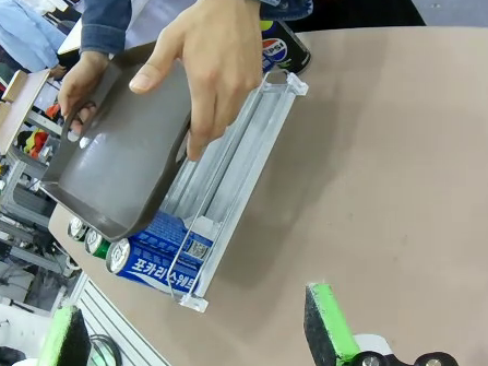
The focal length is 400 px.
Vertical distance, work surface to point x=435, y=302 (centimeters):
0.0
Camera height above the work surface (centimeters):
40.7
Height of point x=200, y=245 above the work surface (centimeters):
3.7
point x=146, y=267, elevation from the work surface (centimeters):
10.7
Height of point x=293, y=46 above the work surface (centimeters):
4.6
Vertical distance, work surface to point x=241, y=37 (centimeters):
21.6
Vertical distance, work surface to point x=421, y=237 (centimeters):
0.0
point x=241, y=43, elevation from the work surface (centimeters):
21.3
